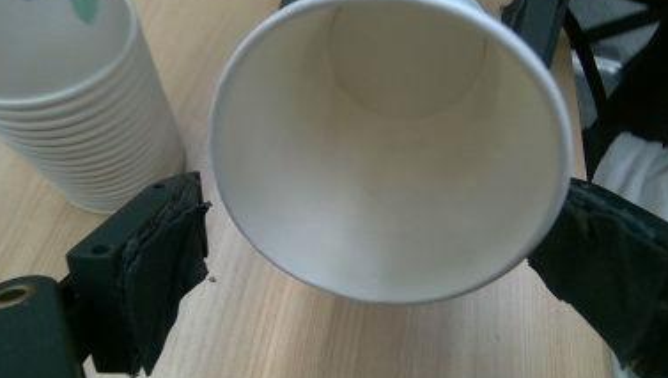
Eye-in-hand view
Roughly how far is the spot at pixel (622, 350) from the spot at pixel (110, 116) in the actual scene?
Approx. 17.8 centimetres
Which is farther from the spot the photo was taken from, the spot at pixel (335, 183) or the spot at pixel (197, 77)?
The spot at pixel (197, 77)
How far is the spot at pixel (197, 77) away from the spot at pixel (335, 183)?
Approx. 19.9 centimetres
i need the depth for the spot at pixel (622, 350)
Approx. 7.2 centimetres
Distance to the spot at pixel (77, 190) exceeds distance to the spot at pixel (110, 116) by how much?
Approx. 3.2 centimetres
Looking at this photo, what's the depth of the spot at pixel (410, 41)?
Approx. 10.8 centimetres
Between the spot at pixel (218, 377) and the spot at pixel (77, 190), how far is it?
Approx. 11.5 centimetres
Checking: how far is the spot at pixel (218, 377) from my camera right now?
Approx. 18.3 centimetres
